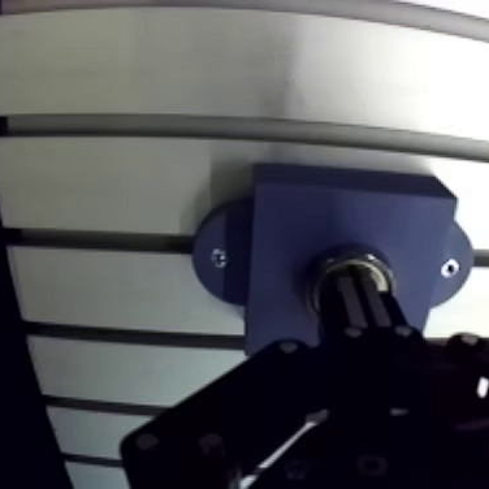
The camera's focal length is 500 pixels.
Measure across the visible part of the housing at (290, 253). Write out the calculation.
Physical size: about 11.2 cm
Edges: (194, 268), (461, 228)
Size in pixels = sqrt((461 - 194)^2 + (268 - 228)^2) = 270 px
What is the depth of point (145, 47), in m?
0.169
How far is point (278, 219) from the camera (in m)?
0.177
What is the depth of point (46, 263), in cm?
20.9
